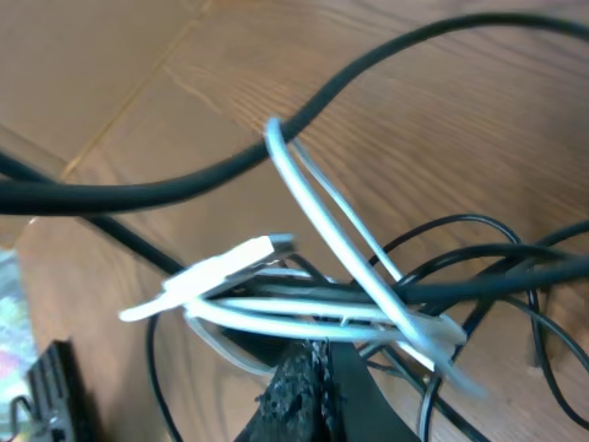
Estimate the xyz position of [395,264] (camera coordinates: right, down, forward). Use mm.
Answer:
(89, 38, 348)

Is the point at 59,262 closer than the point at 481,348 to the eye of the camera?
No

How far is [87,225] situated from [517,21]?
659mm

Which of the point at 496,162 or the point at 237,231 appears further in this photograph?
the point at 237,231

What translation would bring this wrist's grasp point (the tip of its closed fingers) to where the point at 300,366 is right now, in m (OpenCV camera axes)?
(-0.001, -0.005, -0.016)

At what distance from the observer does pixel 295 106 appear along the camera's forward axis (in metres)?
0.512

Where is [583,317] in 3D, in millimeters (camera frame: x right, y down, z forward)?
(195, 65, 261)

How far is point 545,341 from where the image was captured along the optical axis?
10.51 inches

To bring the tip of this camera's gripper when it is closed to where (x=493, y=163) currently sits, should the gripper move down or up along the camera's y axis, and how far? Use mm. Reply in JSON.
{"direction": "up", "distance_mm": 84}

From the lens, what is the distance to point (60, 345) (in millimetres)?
544

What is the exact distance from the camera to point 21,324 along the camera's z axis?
0.902 meters

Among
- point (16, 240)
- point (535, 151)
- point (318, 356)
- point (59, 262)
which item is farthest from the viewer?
point (16, 240)

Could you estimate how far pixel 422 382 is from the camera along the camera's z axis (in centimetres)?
29.7

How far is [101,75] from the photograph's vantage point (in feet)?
2.448

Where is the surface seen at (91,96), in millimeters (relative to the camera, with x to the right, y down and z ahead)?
(-382, -235, 754)

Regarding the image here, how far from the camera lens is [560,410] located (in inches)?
9.75

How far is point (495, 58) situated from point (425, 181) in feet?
0.473

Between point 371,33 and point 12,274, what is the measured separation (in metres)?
0.841

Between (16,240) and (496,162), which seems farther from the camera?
(16,240)

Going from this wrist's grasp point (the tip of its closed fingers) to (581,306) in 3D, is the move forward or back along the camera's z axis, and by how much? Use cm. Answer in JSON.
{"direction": "forward", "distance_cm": 16.9}

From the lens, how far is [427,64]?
1.391ft

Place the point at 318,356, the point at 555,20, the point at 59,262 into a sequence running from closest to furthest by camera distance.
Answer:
the point at 318,356 → the point at 555,20 → the point at 59,262

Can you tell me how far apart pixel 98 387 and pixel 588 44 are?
62.6cm

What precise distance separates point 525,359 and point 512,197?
0.416 ft

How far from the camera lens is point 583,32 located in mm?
341

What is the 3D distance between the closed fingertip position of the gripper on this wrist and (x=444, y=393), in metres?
0.237

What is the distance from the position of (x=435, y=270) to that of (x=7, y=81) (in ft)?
2.438
